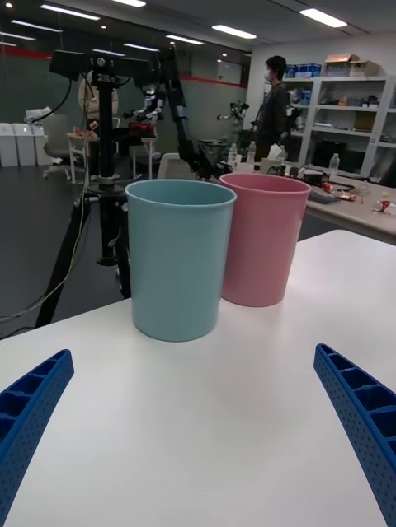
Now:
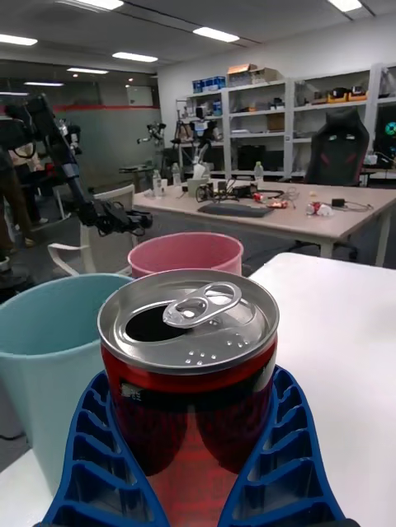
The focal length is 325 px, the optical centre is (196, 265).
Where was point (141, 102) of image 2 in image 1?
[229, 79]
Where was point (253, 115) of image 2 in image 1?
[342, 110]
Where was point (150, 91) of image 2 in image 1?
[241, 70]
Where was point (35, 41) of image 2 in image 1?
[144, 4]
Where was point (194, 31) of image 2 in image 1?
[301, 12]
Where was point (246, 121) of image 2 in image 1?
[332, 115]
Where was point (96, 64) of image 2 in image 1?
[194, 34]
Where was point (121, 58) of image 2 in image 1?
[220, 30]
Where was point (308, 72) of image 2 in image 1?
out of view
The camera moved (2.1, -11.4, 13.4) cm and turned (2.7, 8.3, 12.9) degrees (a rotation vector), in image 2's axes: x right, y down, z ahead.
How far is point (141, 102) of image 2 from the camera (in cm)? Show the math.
In image 1: (229, 79)
Lens distortion: small
Without the rotation = (229, 79) rotated by (-2.7, -8.3, -12.9) degrees = (142, 100)
Disparity in y = 100 - 102 = -2 px, too small to triangulate
Depth by eye: about 757.8 cm
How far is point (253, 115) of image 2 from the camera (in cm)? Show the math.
In image 1: (342, 110)
Lens distortion: small
Without the rotation = (342, 110) rotated by (-2.7, -8.3, -12.9) degrees = (253, 113)
Disparity in y = 113 - 115 = -2 px, too small to triangulate
Depth by eye: about 700.2 cm
